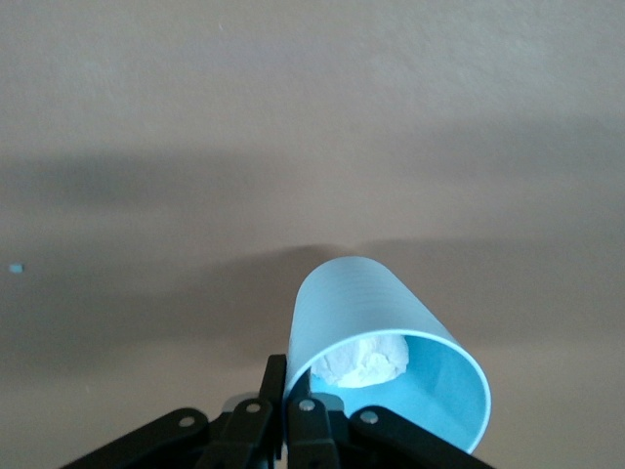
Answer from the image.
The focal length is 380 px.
Q: what depth is the blue cup at pixel (435, 386) at
(in millimetres) Answer in a sentence.
A: I'd estimate 159 mm.
Q: hey which is further back, point (438, 258) or point (334, 43)
Answer in a sentence.
A: Point (438, 258) is more distant.
Q: Compute the depth of point (344, 242) in camera coordinates. (in millimetres) Tell me briefly.
A: Maybe 240 mm.
Q: From this vantage point, how far off is point (125, 204)? (in millimetres) Tell me briefly.
A: About 229 mm from the camera.
Q: What's the camera depth reading for point (27, 384)? (in millimetres) Tell me briefly.
A: Around 268 mm.
Q: How far from the camera would you say point (108, 334) is? (in millimetres) Tell me briefly.
A: Somewhere near 256 mm.
